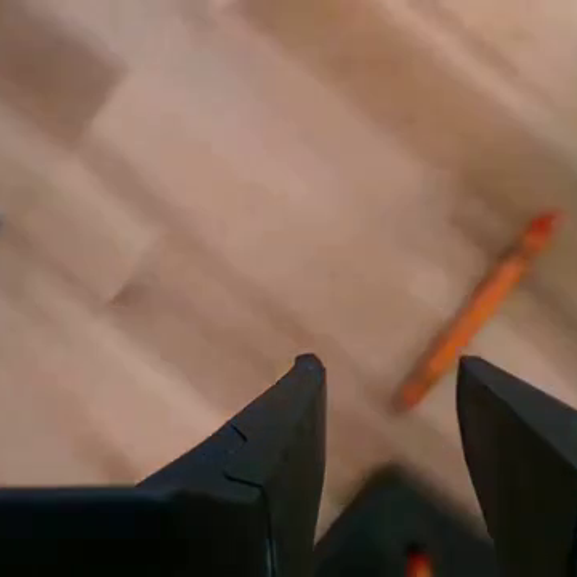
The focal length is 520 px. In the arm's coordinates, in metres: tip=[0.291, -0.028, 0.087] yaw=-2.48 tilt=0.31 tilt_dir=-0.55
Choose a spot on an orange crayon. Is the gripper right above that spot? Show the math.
Orange crayon: at (478, 310)
Where the gripper would land: (404, 316)
Offset right in the picture ≈ 0.028 m
Offset up in the picture ≈ 0.003 m
Picture right, in the arm's axes = (cos(yaw), sin(yaw)) = (cos(-2.48), sin(-2.48)) = (-0.789, -0.614)
Picture up, in the arm's axes = (-sin(yaw), cos(yaw)) = (0.614, -0.789)
Move = offset right · picture right + offset up · picture up = 0.028 · (-0.789, -0.614) + 0.003 · (0.614, -0.789) = (-0.020, -0.020) m
New position = tip + move = (0.291, -0.028) + (-0.020, -0.020) = (0.271, -0.048) m
Length of the move = √((-0.020)² + (-0.020)²) = 0.028 m
Lined up (within 0.02 m)? 0.028 ≥ 0.02, so no
